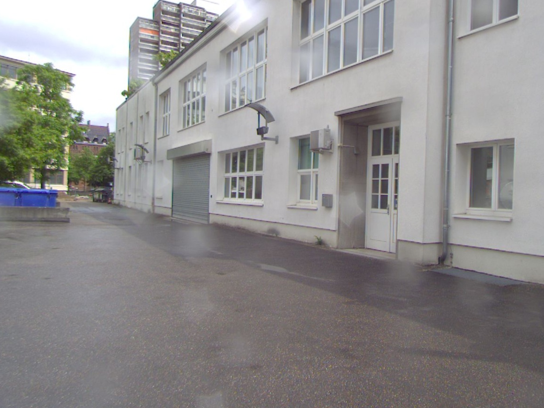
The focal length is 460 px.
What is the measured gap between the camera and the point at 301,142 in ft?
49.0

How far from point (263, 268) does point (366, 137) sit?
6.01 metres

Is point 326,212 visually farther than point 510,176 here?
Yes

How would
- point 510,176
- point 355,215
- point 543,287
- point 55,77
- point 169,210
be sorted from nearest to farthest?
point 543,287, point 510,176, point 355,215, point 169,210, point 55,77

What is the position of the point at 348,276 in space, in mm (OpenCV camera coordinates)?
(2075, 1891, 12474)

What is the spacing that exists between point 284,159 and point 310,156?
1.04m

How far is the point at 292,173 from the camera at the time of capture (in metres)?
14.8

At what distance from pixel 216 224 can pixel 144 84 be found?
18.5 m

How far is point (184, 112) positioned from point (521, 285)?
69.1 feet

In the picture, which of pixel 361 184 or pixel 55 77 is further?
pixel 55 77

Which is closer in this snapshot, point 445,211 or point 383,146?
point 445,211

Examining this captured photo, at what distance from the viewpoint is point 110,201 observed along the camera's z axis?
4086 centimetres

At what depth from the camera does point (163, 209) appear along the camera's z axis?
28.4m

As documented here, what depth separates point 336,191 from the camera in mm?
12325

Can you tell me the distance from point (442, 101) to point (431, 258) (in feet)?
10.6

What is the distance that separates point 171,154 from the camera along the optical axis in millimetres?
25558

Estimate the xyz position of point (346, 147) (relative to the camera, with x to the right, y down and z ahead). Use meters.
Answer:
(2.02, -1.46, 12.32)

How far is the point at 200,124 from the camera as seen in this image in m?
22.2

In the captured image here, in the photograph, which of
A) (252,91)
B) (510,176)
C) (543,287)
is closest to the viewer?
(543,287)

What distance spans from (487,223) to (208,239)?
747 centimetres

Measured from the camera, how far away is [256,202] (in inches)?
655

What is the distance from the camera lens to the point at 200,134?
22.2 m

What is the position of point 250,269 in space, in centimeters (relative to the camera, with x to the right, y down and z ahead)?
(-80, 240, 1784)
